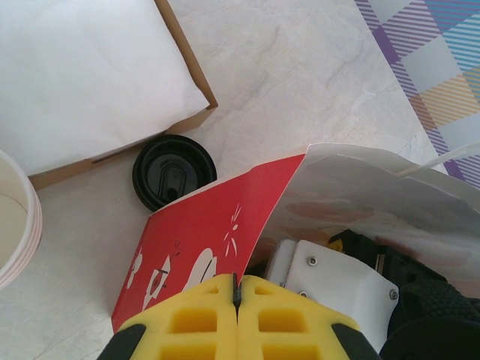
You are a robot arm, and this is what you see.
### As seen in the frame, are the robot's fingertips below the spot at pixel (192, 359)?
no

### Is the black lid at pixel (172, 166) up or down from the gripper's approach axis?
down

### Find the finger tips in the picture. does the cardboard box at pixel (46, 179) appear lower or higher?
higher

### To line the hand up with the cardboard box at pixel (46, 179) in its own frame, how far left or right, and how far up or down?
172 mm to the left and 42 mm down

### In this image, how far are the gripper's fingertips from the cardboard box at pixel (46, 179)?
approx. 246 mm

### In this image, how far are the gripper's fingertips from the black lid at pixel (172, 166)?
approx. 248 mm

